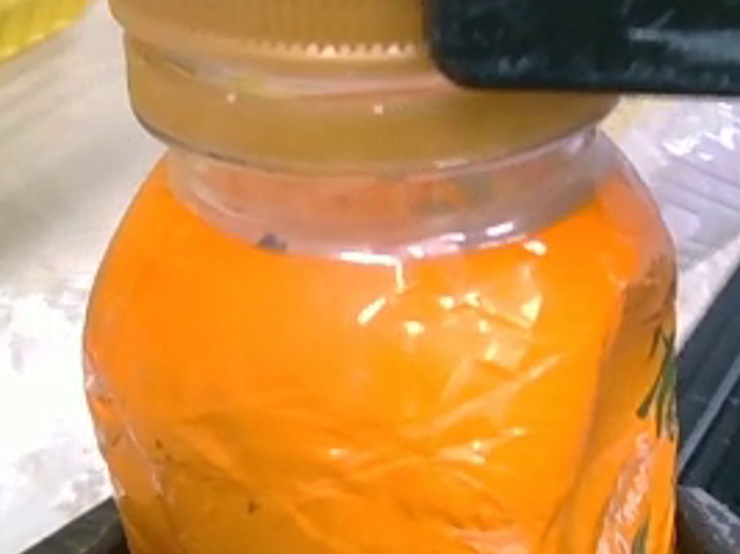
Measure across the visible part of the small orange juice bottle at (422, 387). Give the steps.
True size ≈ 5.2 cm
Endpoints: (87, 387), (674, 387)
Size in the image = 674 − 87 = 587 px
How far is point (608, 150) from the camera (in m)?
0.092
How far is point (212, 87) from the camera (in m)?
0.075
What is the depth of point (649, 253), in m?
0.094
